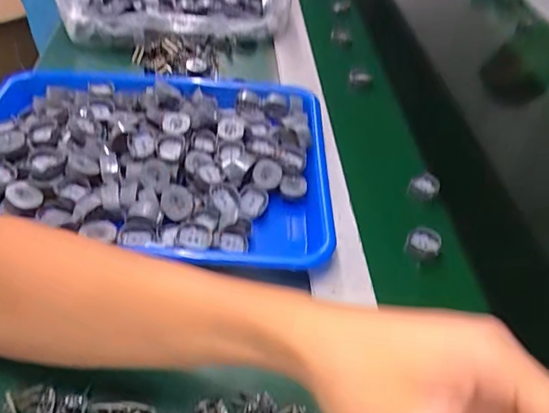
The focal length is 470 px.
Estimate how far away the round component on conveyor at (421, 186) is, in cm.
47.1
